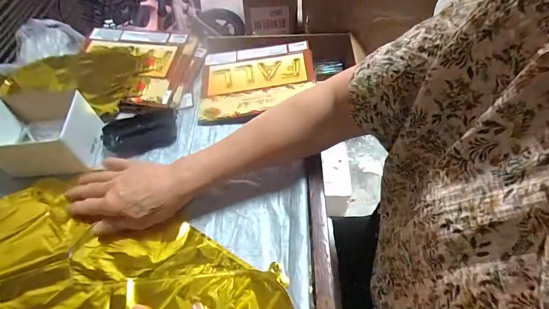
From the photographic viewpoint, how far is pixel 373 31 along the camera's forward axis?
1388 millimetres

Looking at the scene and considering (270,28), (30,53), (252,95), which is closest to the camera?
(252,95)

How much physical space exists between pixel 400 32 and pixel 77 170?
4.603ft

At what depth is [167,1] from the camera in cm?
139.2

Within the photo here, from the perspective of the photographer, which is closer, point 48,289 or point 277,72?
point 48,289

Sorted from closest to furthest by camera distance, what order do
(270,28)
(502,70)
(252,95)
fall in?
(502,70) → (252,95) → (270,28)

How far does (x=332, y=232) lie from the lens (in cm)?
55.8

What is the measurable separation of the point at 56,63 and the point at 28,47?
0.274ft

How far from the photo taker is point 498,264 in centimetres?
20.2

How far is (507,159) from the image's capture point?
0.699ft

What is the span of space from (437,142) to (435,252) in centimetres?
10.4

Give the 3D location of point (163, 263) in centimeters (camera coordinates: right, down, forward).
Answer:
(-13.5, 13.2, 37.7)

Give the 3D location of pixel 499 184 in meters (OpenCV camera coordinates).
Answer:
(0.153, 0.020, 0.212)

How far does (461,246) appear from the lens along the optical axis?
225mm

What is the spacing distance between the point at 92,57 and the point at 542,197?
0.64 m

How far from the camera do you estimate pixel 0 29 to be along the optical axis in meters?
0.85

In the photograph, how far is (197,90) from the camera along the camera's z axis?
21.03 inches

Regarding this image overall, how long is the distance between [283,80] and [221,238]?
273mm

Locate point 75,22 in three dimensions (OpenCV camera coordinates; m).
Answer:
(-0.605, -0.400, 0.942)

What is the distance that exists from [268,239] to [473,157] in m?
0.24

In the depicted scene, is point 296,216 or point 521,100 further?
point 296,216

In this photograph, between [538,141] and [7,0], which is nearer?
[538,141]

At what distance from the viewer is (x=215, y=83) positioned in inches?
21.30
